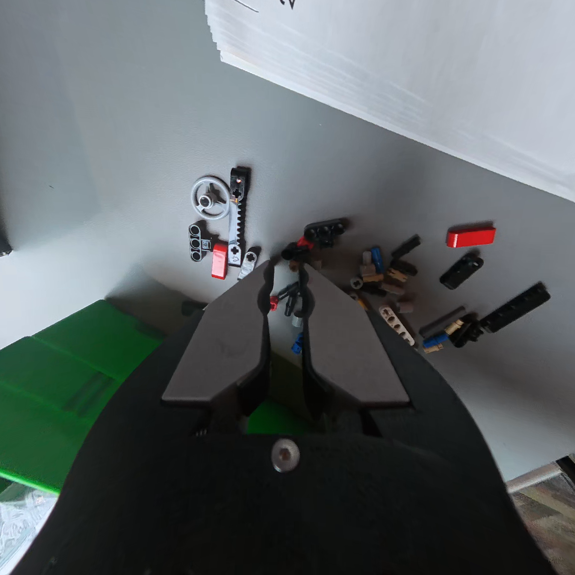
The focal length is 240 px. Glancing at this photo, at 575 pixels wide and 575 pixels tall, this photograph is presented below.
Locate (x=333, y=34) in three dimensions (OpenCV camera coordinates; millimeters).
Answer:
(20, -107, 102)

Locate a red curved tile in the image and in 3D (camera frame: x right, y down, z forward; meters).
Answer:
[219, 260], at (-0.042, -0.017, 0.148)

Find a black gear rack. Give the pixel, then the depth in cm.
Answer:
[238, 217], 13.6 cm

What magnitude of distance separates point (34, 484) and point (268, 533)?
0.110 m

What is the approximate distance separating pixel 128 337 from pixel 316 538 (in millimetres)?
167

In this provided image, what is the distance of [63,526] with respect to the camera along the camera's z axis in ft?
0.143

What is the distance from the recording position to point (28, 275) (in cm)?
17.0

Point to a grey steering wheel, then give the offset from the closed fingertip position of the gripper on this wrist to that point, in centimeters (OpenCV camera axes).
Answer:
[209, 201], offset (-4.2, -3.2, -2.1)

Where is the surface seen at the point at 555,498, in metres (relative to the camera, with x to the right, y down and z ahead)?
(1.603, 1.264, 1.445)

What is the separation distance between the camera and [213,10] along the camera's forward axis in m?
0.101

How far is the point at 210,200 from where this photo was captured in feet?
0.422

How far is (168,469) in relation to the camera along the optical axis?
0.048m

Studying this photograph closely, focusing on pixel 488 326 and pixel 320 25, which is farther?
pixel 488 326

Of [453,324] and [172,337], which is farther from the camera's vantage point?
[453,324]

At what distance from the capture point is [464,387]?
0.193 metres

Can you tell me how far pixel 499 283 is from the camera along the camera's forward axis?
15.0cm

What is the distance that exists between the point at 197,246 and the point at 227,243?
0.70 inches

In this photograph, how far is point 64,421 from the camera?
0.110 metres

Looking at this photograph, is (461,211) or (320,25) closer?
(320,25)

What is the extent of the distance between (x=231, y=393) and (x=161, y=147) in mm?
131
